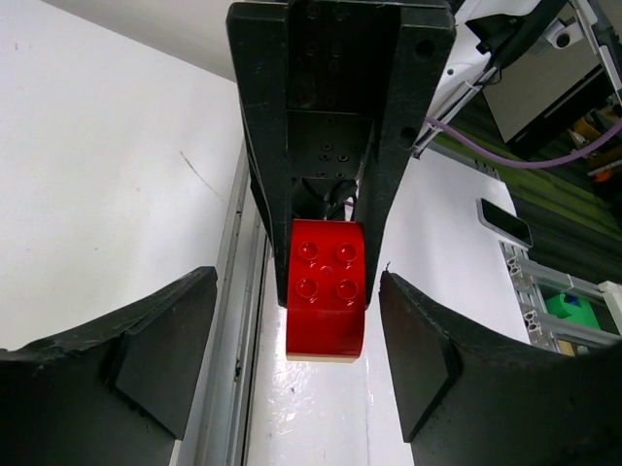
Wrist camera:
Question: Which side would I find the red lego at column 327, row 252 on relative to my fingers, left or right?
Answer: Right.

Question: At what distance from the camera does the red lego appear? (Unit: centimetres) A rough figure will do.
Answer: 16 centimeters.

